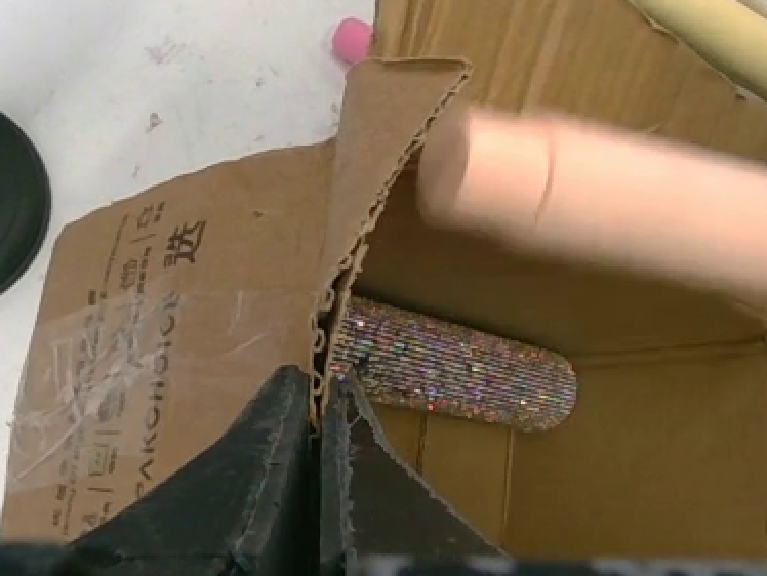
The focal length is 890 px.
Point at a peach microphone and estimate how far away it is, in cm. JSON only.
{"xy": [606, 197], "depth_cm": 20.7}
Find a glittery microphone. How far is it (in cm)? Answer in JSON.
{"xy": [429, 363], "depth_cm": 36.2}
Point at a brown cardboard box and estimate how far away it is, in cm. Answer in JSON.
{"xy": [733, 454], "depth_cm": 34.2}
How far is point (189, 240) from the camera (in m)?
0.192
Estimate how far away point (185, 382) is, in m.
0.175
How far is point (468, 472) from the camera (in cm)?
39.5
